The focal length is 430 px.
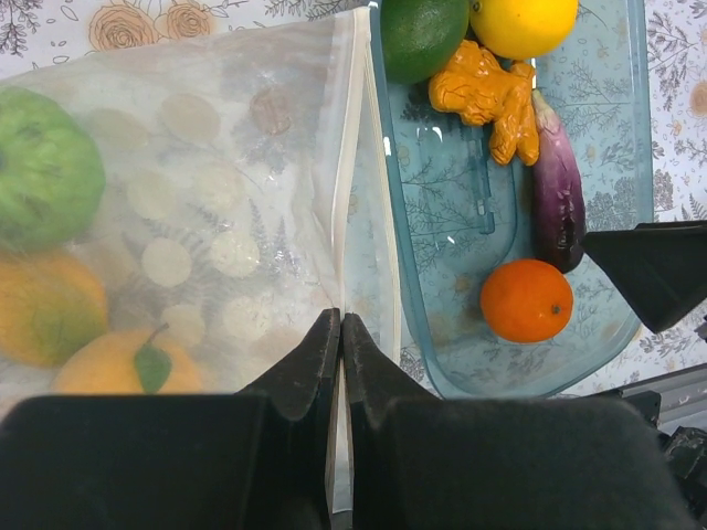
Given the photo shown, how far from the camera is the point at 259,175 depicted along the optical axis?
31.7 centimetres

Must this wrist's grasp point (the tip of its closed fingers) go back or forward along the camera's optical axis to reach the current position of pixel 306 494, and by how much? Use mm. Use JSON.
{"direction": "back", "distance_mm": 90}

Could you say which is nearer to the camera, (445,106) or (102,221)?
(102,221)

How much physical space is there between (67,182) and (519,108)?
342 mm

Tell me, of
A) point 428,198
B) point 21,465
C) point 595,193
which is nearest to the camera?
point 21,465

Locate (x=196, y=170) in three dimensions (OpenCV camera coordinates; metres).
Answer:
(-0.103, -0.068, 0.298)

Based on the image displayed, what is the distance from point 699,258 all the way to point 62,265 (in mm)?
355

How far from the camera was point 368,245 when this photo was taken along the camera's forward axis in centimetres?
37.2

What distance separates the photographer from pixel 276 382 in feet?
0.278

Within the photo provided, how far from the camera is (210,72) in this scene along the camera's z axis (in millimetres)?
293

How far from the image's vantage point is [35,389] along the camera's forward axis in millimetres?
276

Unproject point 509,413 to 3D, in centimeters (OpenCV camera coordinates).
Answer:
(1.3, 1.1, 3.3)

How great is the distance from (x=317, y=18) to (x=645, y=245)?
0.888 ft

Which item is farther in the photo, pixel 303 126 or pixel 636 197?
pixel 636 197

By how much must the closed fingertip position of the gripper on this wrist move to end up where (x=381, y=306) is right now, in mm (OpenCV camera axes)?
(34, 15, 236)

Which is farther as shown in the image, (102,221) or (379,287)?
(379,287)

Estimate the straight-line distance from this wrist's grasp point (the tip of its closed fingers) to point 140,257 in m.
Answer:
0.190

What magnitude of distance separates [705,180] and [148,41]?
2.084ft

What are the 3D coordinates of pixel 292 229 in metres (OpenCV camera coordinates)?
(-0.040, -0.030, 0.329)

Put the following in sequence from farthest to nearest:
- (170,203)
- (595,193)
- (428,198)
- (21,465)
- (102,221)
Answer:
(595,193)
(428,198)
(170,203)
(102,221)
(21,465)

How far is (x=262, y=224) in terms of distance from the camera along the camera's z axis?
32.1cm

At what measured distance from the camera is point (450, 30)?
11.58 inches

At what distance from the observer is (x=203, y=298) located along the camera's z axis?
0.308m

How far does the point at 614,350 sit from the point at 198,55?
1.725ft

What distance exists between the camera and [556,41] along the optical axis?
34.0 centimetres

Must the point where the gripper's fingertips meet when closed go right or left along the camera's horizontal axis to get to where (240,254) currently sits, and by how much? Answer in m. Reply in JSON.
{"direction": "left", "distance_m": 0.075}

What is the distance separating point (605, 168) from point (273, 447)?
0.526m
